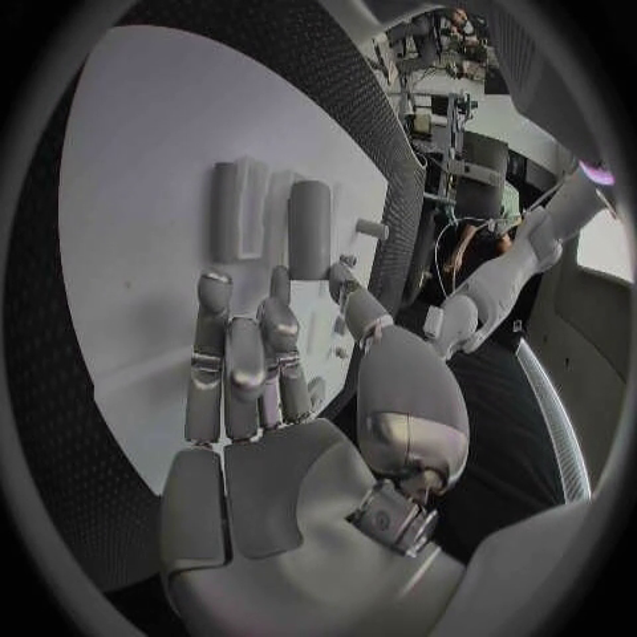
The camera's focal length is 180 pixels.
From the lens, the blocks are about 10.5 centimeters away.
The cylinder measures 3.2 centimeters across.
